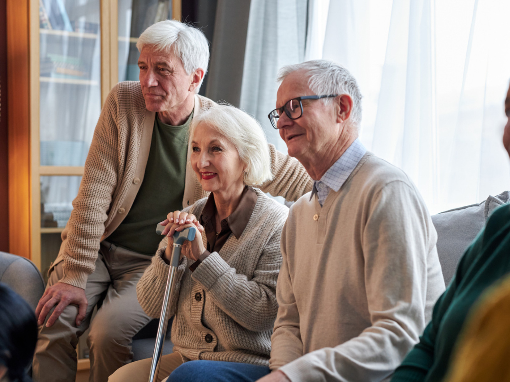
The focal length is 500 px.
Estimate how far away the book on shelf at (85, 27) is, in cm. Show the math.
Edges: (72, 24), (99, 27)
True span ≈ 15.1 cm
Span in the image = √((99 − 72)² + (27 − 24)²) = 27 px
Depth = focal length × true span / span in the image = 500 × 15.1 / 27 = 279.6 cm
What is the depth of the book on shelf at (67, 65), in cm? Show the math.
Edges: (40, 64), (88, 67)
True span ≈ 26.9 cm
Span in the image = √((88 − 40)² + (67 − 64)²) = 48 px
Depth = focal length × true span / span in the image = 500 × 26.9 / 48 = 280.2 cm
